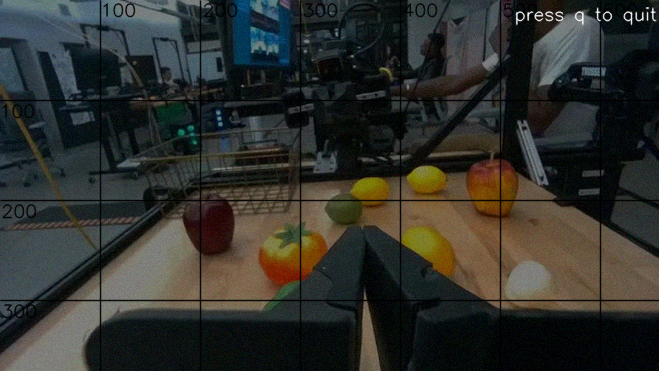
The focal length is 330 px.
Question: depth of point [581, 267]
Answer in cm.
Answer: approx. 36.3 cm

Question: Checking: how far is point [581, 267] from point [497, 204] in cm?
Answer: approx. 14.1 cm

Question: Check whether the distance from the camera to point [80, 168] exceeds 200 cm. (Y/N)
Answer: Y

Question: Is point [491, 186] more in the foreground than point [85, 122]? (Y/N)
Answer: Y

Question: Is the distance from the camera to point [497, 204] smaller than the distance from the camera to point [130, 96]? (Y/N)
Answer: Y

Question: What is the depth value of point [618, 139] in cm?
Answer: approx. 66.5 cm

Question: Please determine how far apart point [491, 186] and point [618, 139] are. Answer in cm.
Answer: approx. 40.2 cm

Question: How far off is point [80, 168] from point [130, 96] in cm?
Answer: approx. 124.1 cm

